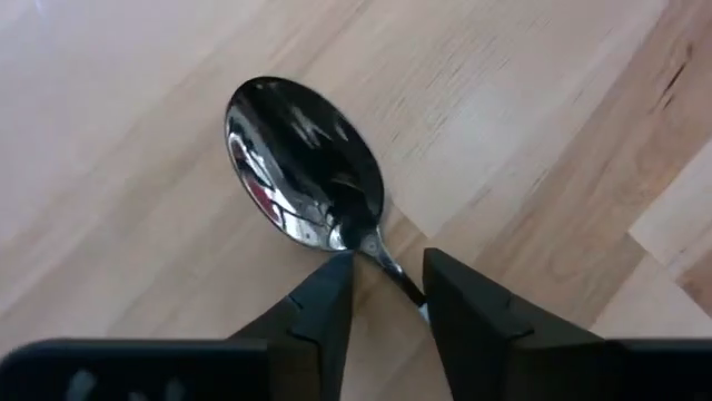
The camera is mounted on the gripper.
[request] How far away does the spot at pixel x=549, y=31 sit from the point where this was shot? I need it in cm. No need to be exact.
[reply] 11 centimeters
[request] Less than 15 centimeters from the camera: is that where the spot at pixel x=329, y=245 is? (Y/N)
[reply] Y
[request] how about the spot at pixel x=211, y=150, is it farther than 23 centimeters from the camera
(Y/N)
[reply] N
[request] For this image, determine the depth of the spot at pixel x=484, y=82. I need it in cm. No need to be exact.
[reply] 11 centimeters
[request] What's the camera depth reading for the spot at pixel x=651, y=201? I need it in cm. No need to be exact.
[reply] 11 centimeters
